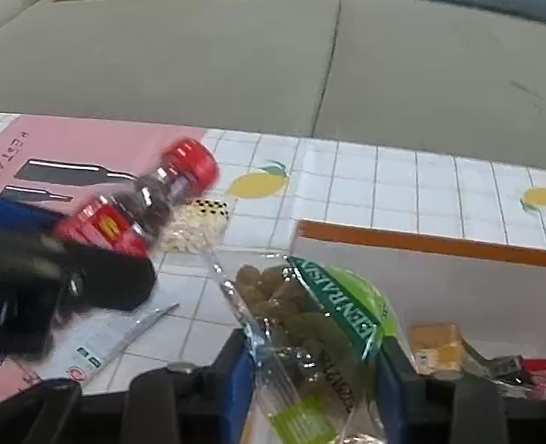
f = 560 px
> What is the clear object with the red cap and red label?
It is a small plastic bottle.
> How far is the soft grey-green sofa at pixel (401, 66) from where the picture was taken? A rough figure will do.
~33 inches
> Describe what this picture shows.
A gripper holds a clear bag of small brown round items by an open box, with a red-capped bottle and other things on a lemon-patterned checked cloth in front of a grey-green sofa.
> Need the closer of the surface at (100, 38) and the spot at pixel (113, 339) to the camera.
the spot at pixel (113, 339)
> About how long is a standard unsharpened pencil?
A standard unsharpened pencil is about 19 centimetres long.
